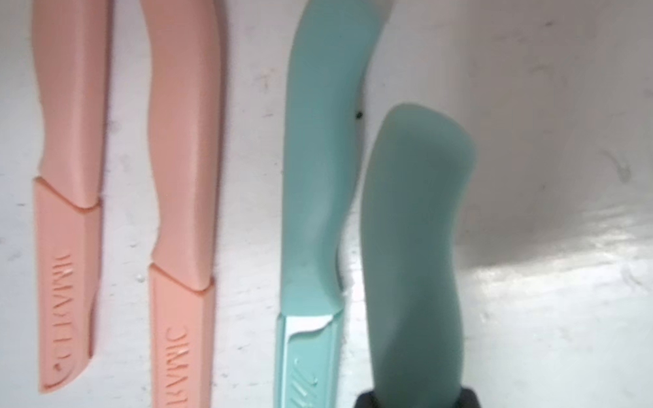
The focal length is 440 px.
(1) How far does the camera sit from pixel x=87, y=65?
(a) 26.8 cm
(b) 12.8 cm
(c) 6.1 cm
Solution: (b)
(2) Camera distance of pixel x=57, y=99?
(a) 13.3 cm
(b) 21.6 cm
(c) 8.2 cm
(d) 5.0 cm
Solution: (a)
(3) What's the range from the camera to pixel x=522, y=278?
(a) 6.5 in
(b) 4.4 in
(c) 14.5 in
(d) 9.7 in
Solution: (b)
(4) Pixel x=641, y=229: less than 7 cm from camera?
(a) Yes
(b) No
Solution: (b)
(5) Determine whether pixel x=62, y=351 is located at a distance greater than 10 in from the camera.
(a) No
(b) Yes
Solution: (a)
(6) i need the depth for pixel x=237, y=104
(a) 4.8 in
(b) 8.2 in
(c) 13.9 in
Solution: (a)
